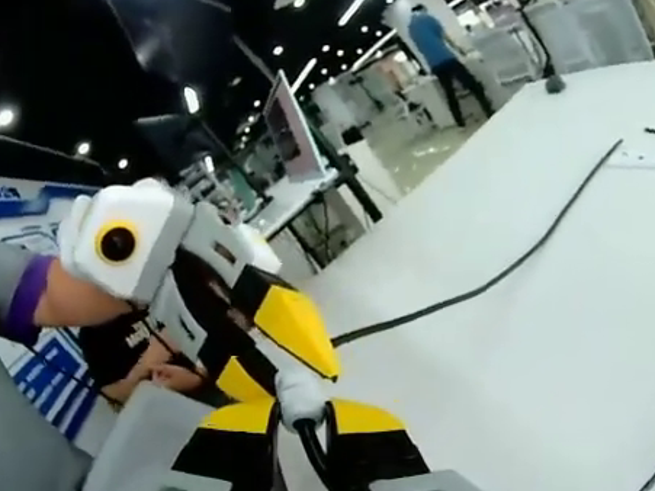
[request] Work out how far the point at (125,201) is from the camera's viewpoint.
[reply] 13.2 cm
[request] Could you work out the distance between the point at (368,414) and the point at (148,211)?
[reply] 14.1 cm
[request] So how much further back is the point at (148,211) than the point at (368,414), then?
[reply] 5.1 cm
